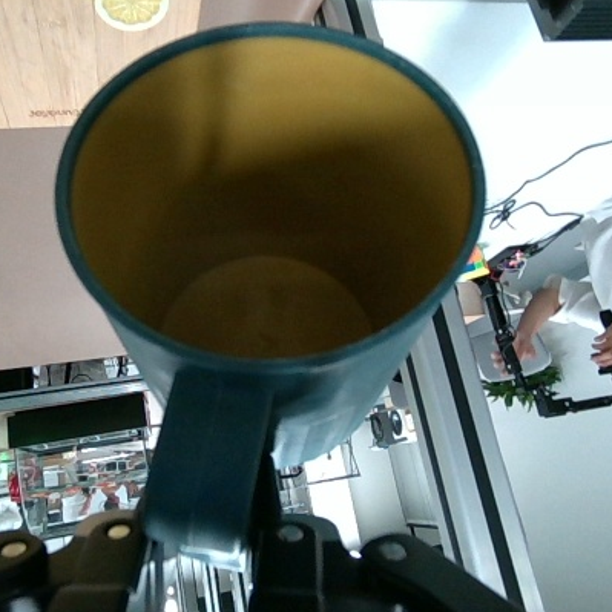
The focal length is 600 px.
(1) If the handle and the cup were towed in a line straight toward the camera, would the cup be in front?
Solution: No.
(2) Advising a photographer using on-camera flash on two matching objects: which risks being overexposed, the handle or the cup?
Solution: The handle.
